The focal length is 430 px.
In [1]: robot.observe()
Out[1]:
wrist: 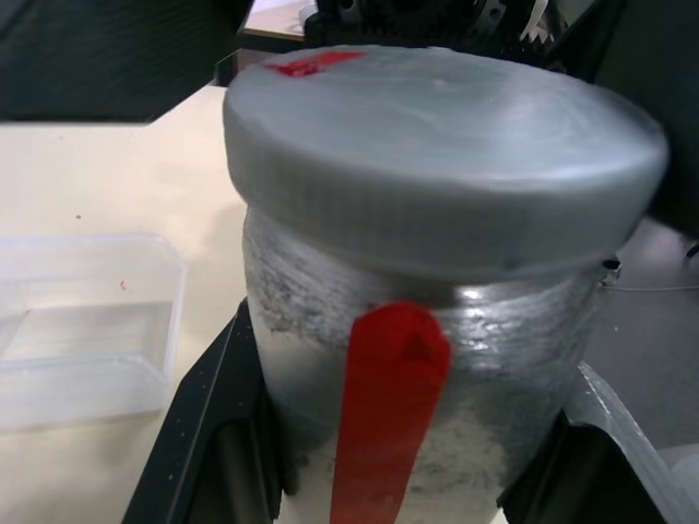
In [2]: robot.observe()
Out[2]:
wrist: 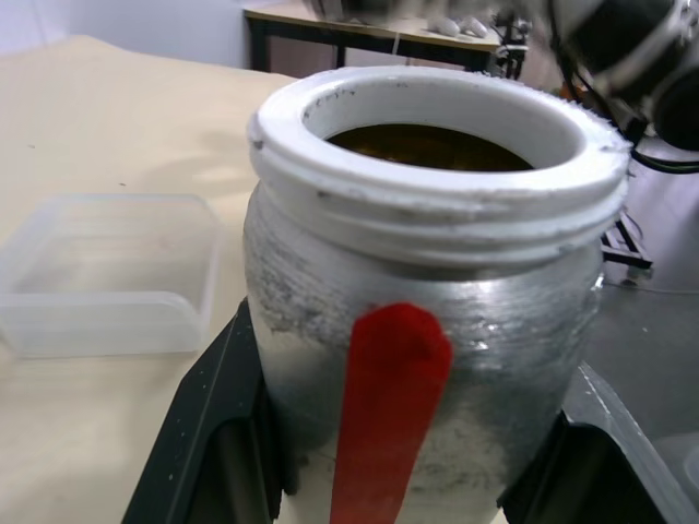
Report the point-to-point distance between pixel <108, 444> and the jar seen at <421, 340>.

~18.4 cm

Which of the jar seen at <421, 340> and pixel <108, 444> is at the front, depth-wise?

The jar seen at <421, 340>

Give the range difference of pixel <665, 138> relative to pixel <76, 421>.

~9.8 cm

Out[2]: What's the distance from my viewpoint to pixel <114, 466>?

~17.5 cm

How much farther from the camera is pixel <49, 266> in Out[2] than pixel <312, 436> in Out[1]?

21.5 cm

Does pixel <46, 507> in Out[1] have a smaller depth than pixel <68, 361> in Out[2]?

Yes

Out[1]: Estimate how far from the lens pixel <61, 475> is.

~18.5 cm

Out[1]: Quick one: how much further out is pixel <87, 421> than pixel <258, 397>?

~14.4 cm

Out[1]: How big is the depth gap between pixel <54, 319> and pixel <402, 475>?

~19.9 cm

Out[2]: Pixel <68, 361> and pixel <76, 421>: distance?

~3.9 cm

